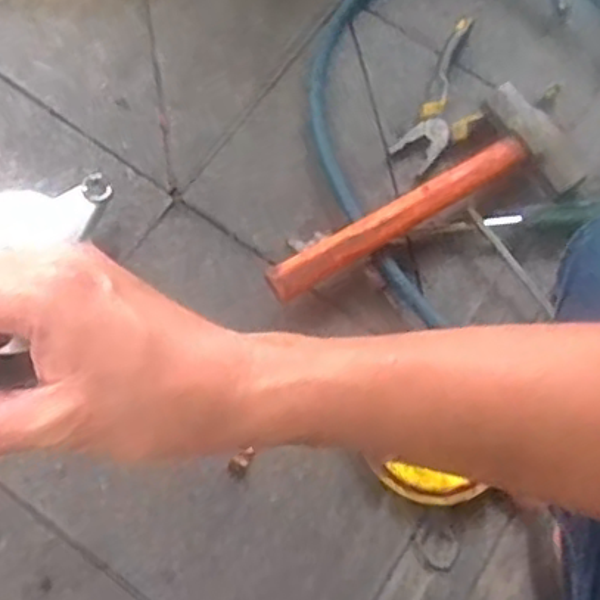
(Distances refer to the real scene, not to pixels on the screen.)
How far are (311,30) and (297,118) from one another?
10.4 centimetres

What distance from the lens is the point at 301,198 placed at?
797 millimetres

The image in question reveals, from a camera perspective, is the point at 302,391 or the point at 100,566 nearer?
the point at 302,391

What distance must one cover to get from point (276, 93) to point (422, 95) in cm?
14.8

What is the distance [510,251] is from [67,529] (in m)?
0.470

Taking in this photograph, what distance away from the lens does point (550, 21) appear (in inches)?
34.78

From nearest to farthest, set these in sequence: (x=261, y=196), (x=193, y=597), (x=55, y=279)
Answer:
(x=55, y=279) → (x=193, y=597) → (x=261, y=196)

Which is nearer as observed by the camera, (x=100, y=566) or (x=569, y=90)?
(x=100, y=566)

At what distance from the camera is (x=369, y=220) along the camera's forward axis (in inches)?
29.58

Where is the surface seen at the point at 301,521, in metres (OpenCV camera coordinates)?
(-0.001, 0.179, 0.712)

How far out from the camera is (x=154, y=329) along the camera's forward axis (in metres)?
0.300

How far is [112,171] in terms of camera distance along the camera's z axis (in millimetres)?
783

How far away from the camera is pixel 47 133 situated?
788 millimetres

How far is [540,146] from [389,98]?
0.153 meters

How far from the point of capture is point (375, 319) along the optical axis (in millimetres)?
773

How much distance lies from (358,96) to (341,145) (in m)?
0.064

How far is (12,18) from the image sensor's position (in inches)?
32.30

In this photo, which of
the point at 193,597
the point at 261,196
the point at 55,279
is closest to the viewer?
the point at 55,279

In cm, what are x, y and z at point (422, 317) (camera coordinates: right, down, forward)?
(10.7, 1.4, 76.5)

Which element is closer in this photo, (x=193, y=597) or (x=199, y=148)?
(x=193, y=597)

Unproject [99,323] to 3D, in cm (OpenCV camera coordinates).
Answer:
(-7.1, 0.8, 29.3)

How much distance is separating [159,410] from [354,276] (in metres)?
0.481

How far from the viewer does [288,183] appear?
2.630ft
